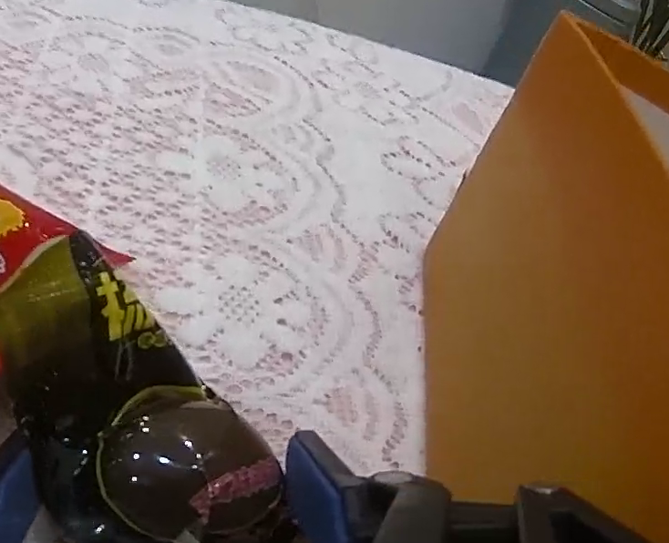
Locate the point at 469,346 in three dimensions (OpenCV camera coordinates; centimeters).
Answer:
(4.2, 2.2, 20.6)

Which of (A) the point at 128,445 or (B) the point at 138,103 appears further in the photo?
(B) the point at 138,103

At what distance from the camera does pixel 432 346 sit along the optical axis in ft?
0.765

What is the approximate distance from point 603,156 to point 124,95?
0.202 metres

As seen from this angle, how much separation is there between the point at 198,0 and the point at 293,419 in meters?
0.279

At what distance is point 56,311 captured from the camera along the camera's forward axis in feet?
0.409

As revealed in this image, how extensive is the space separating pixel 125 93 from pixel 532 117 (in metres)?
0.172

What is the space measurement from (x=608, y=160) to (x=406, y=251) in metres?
0.123

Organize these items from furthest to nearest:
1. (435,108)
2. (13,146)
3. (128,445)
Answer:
(435,108)
(13,146)
(128,445)

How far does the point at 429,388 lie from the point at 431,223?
94mm

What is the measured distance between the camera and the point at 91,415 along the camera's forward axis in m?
0.128

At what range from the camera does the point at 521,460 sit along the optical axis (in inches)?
6.17

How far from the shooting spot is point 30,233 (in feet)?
0.571

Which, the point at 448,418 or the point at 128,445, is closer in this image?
the point at 128,445

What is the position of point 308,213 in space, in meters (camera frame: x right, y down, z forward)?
(-0.010, -0.022, 0.266)

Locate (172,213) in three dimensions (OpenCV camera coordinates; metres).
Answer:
(-0.057, -0.021, 0.237)

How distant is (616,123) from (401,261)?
12.3cm

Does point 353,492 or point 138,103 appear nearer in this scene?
point 353,492

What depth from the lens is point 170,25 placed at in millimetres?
341

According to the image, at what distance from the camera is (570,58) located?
0.194m

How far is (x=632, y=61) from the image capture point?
0.704ft

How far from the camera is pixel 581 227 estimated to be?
16.4 cm

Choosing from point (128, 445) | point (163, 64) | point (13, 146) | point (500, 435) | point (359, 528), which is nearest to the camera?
point (359, 528)
